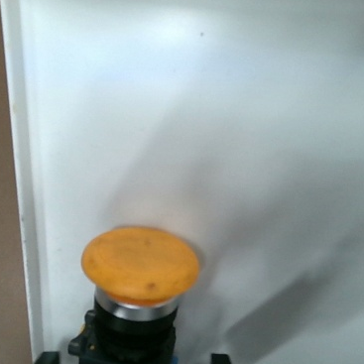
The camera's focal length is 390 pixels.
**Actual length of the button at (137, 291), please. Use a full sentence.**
From one end to the other, the button at (137, 291) is roughly 40 millimetres.

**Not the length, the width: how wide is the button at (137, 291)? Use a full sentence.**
From the image, the width of the button at (137, 291) is estimated at 28 millimetres.

